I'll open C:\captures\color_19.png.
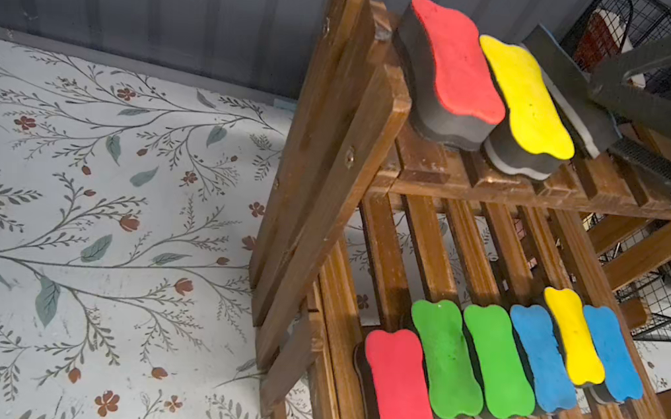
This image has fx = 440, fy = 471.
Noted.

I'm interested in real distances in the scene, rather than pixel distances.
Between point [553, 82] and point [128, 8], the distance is 45.7 cm.
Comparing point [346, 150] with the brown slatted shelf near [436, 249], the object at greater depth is the brown slatted shelf near [436, 249].
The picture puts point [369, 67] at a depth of 18.8 cm.
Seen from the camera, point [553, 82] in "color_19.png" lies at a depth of 21.8 cm.
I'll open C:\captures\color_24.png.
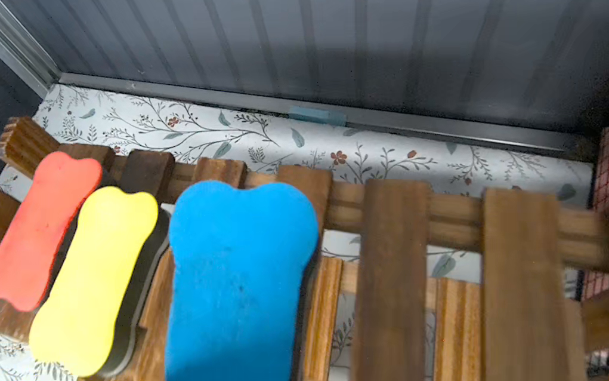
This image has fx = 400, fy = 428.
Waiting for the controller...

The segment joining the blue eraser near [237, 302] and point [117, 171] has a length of 14.8 cm.
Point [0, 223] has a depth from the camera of 17.5 cm.
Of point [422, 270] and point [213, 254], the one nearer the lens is point [213, 254].
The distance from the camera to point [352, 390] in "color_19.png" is 24.0 cm.
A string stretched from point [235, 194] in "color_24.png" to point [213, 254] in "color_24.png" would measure 1.6 cm.
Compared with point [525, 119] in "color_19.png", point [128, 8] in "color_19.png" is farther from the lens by 32.2 cm.
